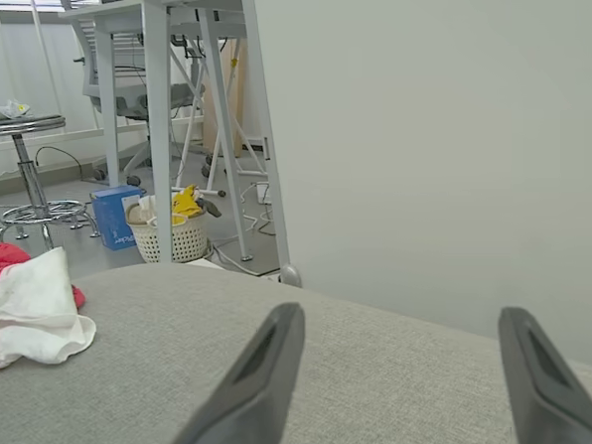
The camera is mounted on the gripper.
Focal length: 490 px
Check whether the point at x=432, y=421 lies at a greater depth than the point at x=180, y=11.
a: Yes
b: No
b

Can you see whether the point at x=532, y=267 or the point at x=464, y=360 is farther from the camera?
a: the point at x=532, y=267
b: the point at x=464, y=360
a

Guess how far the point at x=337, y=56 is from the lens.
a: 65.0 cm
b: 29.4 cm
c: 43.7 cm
a

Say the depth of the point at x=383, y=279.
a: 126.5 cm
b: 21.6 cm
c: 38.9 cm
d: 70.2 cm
d

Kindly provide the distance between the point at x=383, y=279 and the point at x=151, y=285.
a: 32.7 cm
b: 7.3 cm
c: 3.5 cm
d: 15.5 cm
a

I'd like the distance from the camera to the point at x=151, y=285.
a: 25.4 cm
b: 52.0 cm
b

